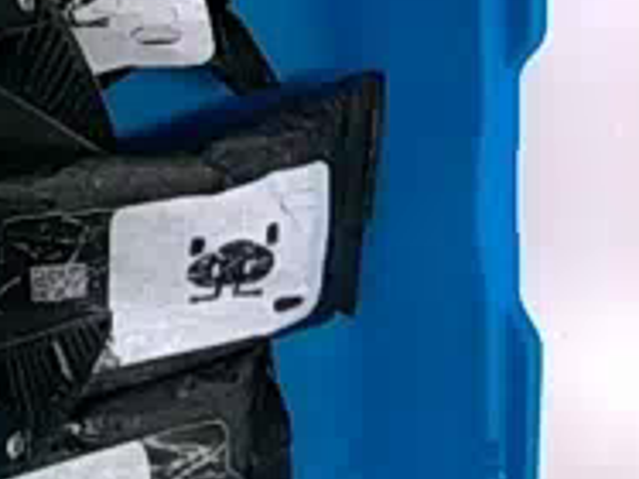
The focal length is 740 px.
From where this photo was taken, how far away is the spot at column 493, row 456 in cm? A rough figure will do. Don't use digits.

twenty-four centimetres

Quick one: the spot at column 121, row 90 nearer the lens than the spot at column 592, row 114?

yep

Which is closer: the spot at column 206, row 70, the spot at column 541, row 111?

the spot at column 206, row 70

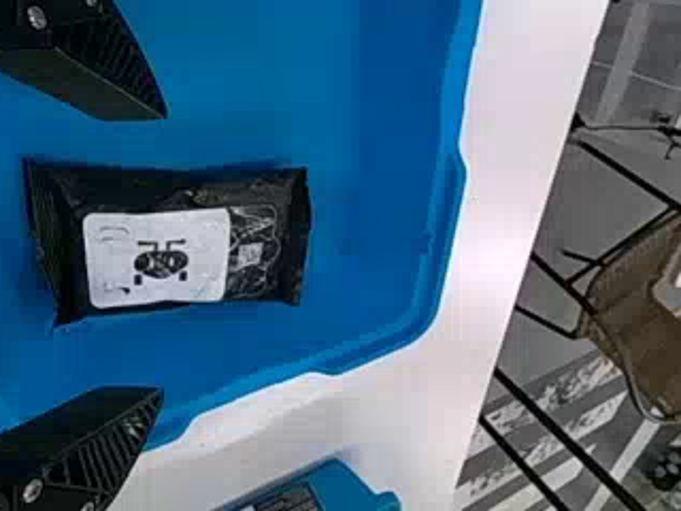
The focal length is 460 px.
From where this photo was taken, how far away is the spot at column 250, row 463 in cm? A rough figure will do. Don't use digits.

forty-one centimetres

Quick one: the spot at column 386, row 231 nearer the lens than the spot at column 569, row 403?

yep

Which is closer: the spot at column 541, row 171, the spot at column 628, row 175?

the spot at column 541, row 171

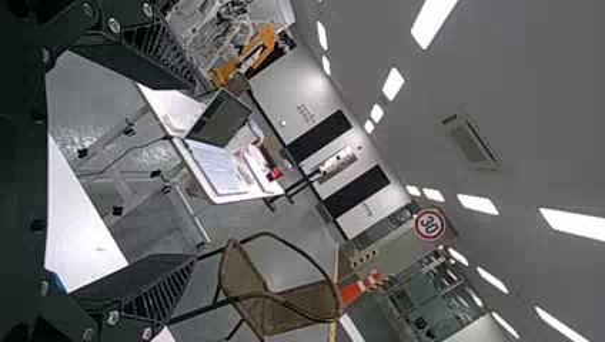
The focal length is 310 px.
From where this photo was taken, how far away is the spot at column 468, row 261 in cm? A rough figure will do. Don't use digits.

eight hundred thirteen centimetres

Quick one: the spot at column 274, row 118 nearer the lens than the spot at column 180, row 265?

nope

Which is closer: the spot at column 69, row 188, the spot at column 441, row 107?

the spot at column 69, row 188

